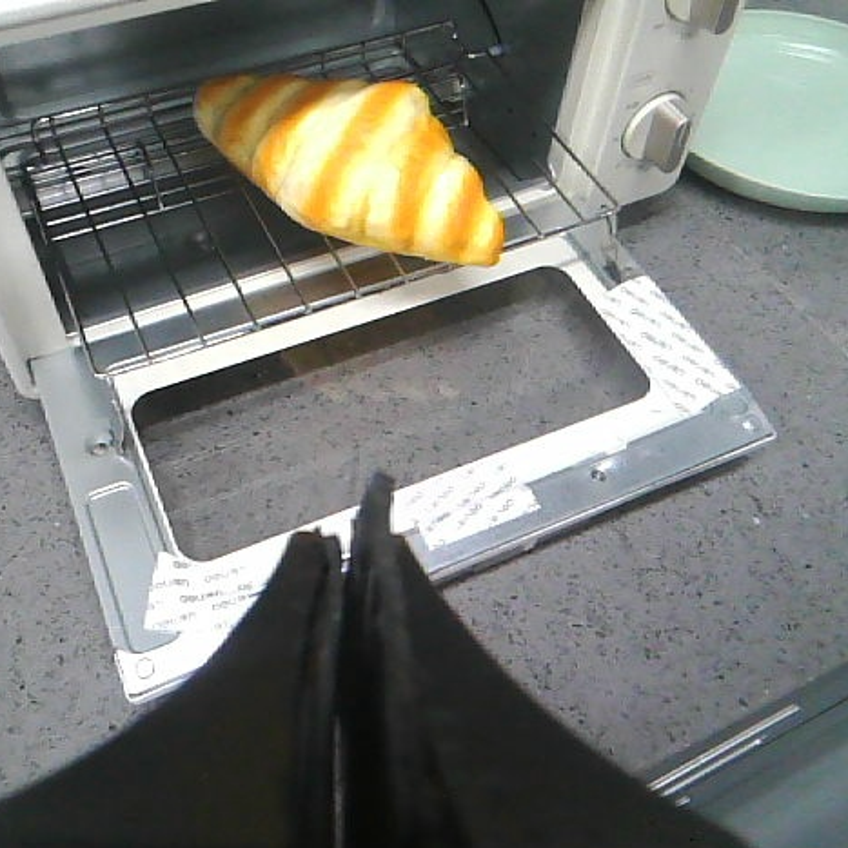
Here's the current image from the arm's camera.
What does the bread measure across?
6.3 cm
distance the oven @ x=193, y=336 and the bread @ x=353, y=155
11.0 cm
